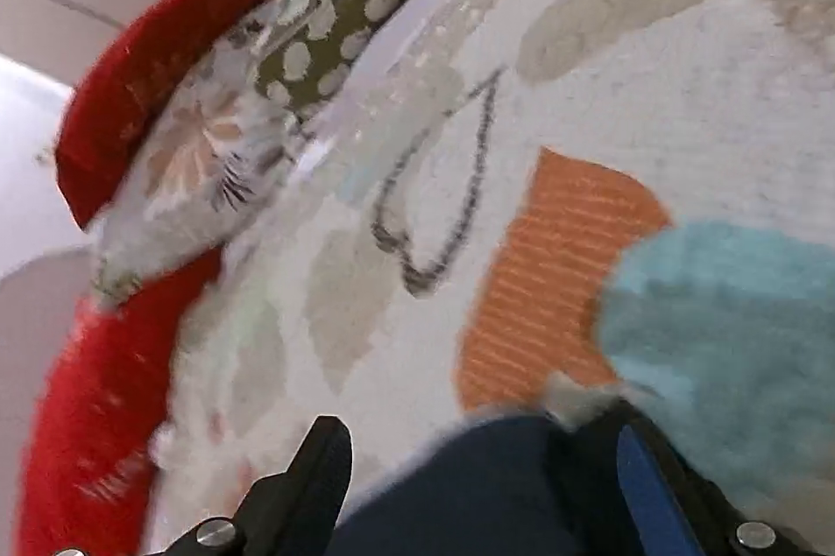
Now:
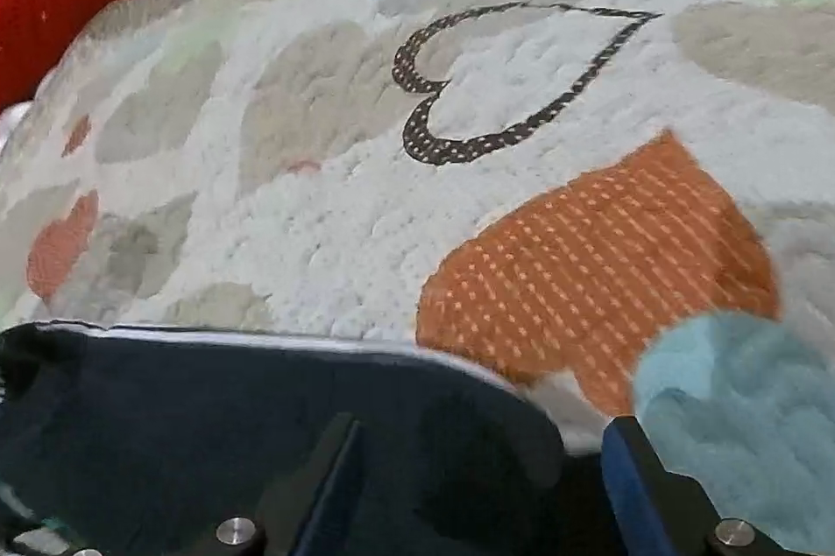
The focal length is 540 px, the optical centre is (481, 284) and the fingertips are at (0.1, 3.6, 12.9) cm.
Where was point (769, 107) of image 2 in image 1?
[599, 66]
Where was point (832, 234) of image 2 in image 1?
[684, 121]
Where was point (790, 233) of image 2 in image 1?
[652, 151]
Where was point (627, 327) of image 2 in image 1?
[578, 313]
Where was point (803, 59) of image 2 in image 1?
[611, 1]
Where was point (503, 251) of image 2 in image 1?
[487, 320]
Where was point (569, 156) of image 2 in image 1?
[496, 221]
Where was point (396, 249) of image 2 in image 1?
[435, 370]
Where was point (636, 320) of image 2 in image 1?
[581, 303]
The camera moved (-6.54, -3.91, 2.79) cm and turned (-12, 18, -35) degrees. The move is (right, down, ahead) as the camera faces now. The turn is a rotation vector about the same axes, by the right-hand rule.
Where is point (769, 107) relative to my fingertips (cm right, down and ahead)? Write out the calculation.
In image 1: (599, 66)
Lens distortion: too large to triangulate
Depth by eye: about 17.8 cm
Right of the camera: about 11.1 cm
Down from the camera: about -6.8 cm
Offset = (right, down, depth) - fingertips = (11.1, -6.8, 17.8) - (0.1, 3.6, 12.9) = (11.0, -10.4, 4.9) cm
Between the fingers? no
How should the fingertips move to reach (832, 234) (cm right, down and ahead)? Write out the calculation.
In image 1: (684, 121)
Lens distortion: too large to triangulate
Depth by eye: about 14.8 cm
Right of the camera: about 11.4 cm
Down from the camera: about -1.6 cm
Offset = (right, down, depth) - fingertips = (11.4, -1.6, 14.8) - (0.1, 3.6, 12.9) = (11.3, -5.2, 1.9) cm
Between the fingers? no
